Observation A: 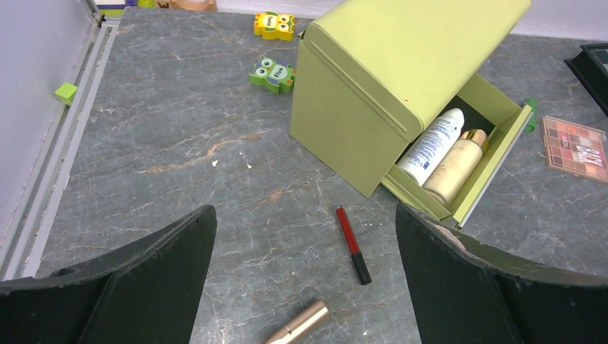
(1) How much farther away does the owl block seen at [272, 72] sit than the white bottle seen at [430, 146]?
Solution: Approximately 3.2 inches
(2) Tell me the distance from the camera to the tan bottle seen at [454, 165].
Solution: Approximately 16.2 inches
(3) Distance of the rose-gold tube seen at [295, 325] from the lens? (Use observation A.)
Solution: Approximately 13.3 inches
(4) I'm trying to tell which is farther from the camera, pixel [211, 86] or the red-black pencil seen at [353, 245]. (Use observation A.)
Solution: Pixel [211, 86]
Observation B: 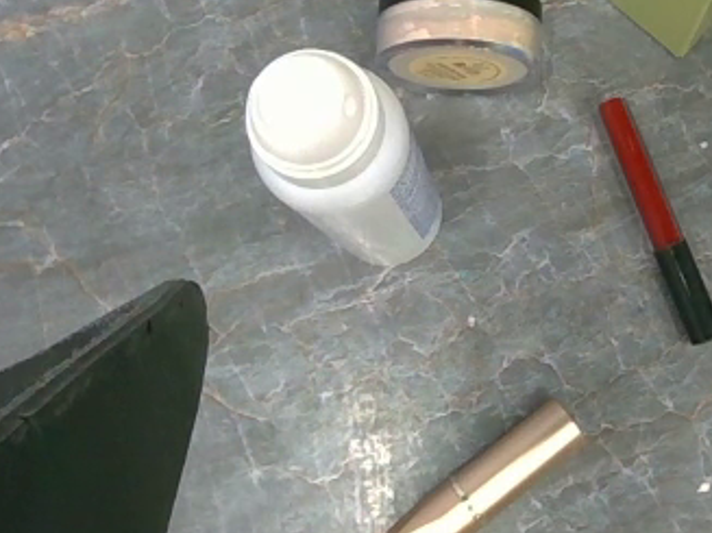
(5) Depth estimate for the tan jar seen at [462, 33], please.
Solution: Approximately 12.5 inches
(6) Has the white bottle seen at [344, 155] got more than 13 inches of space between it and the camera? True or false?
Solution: False
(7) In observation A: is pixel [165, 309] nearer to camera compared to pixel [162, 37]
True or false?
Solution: True
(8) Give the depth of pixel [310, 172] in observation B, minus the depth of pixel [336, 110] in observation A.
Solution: -4.3 inches
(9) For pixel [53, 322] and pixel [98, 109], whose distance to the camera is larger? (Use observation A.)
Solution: Pixel [98, 109]
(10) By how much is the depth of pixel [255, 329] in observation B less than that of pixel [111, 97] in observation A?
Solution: 3.1 inches
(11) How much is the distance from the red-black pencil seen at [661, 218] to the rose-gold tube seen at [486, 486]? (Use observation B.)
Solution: Approximately 4.7 inches
